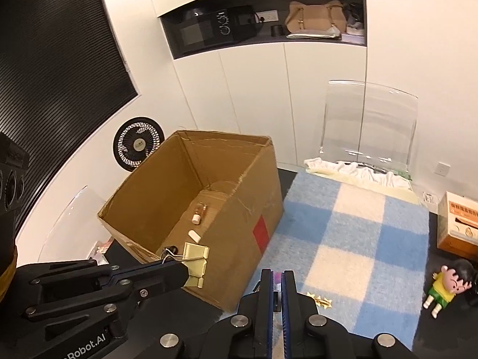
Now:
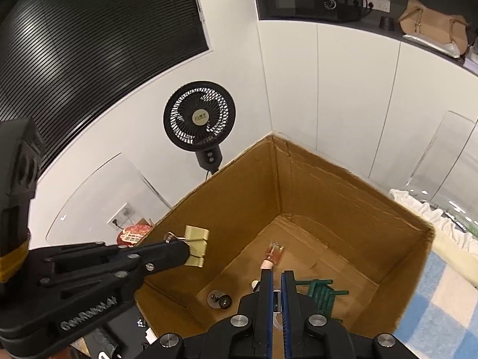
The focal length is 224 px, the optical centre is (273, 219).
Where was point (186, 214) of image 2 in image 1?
[134, 184]
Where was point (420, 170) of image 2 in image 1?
[330, 137]
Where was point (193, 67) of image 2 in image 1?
[128, 110]
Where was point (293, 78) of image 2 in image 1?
[211, 100]
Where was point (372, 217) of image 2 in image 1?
[244, 154]
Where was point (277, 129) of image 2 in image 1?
hidden
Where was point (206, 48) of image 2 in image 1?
[136, 94]
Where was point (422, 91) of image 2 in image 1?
[312, 75]
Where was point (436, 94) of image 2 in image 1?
[324, 72]
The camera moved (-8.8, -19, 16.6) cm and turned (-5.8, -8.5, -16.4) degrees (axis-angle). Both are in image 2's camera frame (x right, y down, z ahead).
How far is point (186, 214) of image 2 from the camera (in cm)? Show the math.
Match in image 1: (134, 184)
Lens distortion: too large to triangulate
Depth: about 28.6 cm
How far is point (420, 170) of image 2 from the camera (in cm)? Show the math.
Match in image 1: (330, 137)
Lens distortion: too large to triangulate
Depth: about 79.0 cm
